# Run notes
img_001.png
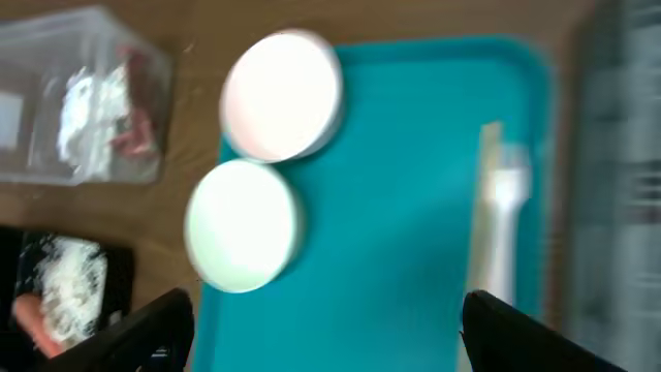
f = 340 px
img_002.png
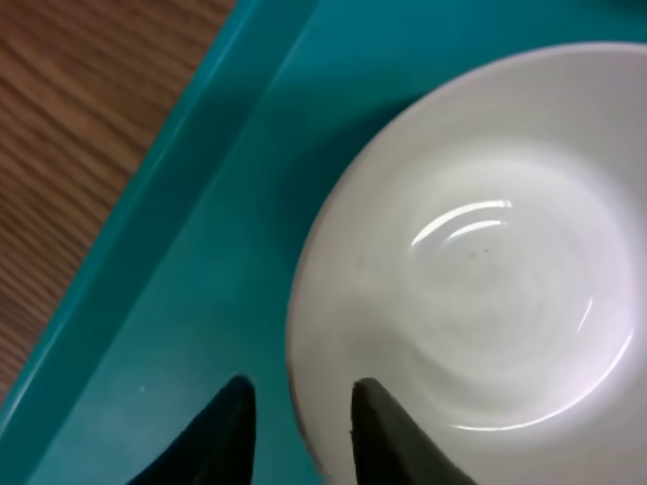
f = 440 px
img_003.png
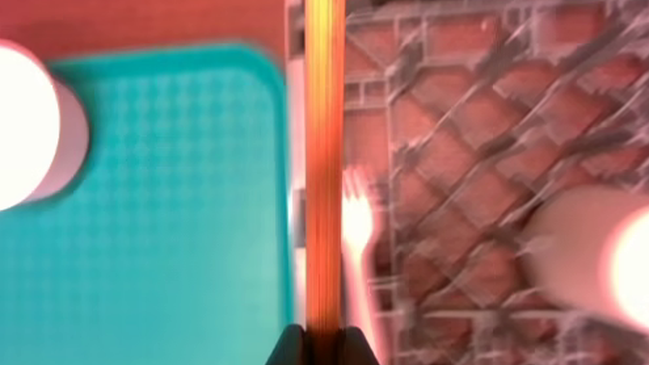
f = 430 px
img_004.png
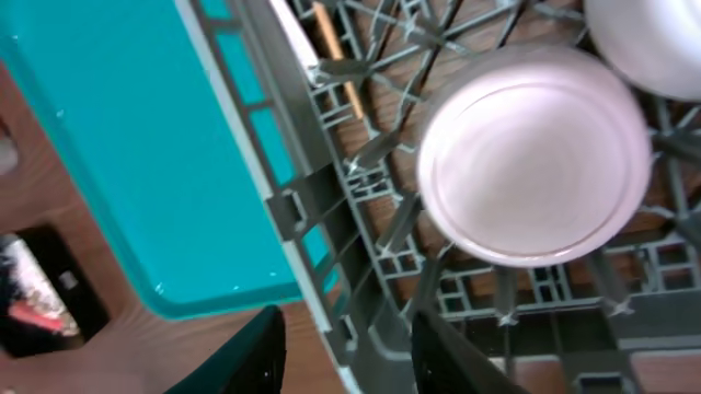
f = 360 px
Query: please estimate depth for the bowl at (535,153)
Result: 160 mm
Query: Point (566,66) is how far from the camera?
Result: 150 mm
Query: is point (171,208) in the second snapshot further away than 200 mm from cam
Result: no
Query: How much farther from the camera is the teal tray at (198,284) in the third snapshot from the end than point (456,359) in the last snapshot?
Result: 74 mm
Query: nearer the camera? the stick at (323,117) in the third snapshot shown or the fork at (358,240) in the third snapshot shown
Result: the stick
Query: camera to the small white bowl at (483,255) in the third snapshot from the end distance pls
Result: 123 mm
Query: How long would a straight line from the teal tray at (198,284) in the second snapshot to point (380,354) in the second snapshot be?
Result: 61 mm
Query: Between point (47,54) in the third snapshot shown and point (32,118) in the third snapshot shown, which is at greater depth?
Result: point (47,54) in the third snapshot shown
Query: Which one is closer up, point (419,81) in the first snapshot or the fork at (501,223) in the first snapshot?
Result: the fork at (501,223) in the first snapshot
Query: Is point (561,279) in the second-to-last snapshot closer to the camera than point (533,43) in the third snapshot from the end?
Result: no
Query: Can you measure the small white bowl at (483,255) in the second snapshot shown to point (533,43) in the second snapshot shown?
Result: 66 mm
